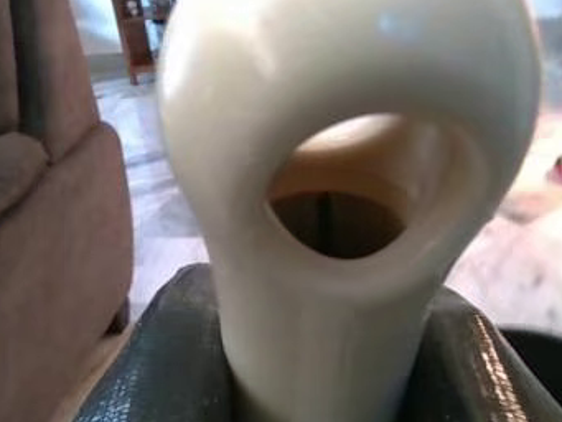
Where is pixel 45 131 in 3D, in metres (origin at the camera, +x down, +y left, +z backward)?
(-0.119, 0.352, -0.999)

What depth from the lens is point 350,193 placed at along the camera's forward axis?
6.6cm

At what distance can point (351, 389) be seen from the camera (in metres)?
0.066

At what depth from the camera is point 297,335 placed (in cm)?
6.2

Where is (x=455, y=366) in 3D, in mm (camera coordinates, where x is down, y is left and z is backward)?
(17, -19, -72)

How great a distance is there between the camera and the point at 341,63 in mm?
63

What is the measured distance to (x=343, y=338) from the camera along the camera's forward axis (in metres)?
0.062

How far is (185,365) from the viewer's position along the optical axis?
68mm

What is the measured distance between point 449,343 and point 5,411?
3.086 feet

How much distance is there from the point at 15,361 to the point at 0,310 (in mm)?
83

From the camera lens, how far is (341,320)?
2.39 inches

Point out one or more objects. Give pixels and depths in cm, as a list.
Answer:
- cream plastic broom handle (340, 180): 6.6 cm

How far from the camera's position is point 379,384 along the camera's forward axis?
2.65 inches
